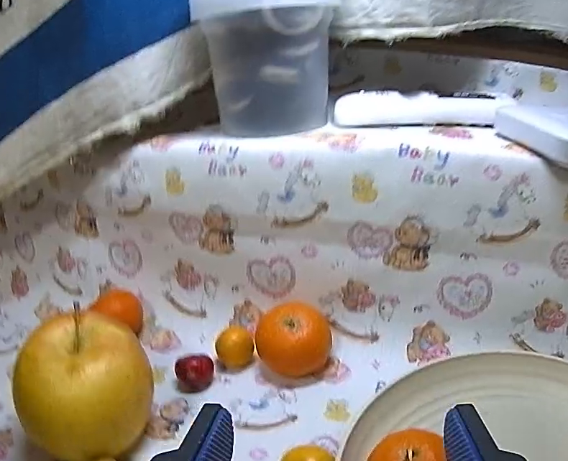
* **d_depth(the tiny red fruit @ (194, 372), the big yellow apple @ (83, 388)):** 8cm
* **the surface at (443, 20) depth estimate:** 26cm
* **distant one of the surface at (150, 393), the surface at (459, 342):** the surface at (459, 342)
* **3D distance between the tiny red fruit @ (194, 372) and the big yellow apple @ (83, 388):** 9cm
